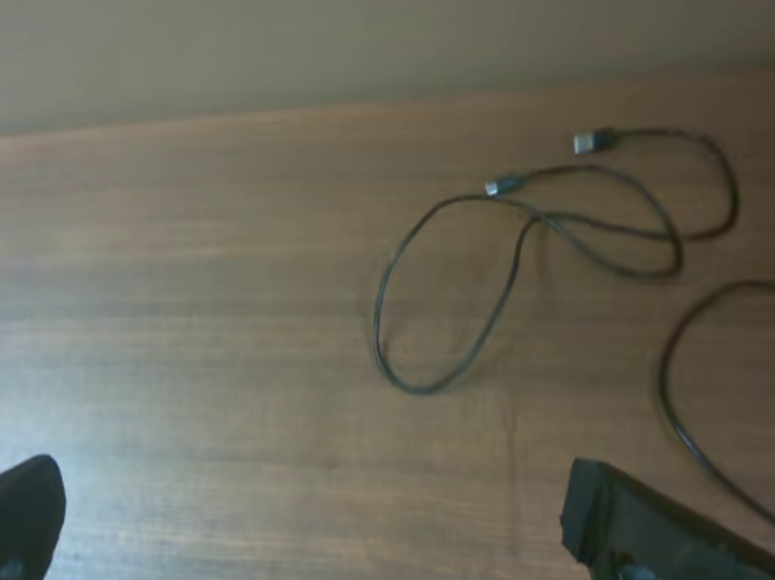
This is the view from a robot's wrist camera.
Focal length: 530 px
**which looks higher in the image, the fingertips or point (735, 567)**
the fingertips

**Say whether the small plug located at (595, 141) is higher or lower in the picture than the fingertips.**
higher

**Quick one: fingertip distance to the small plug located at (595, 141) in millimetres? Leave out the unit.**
411

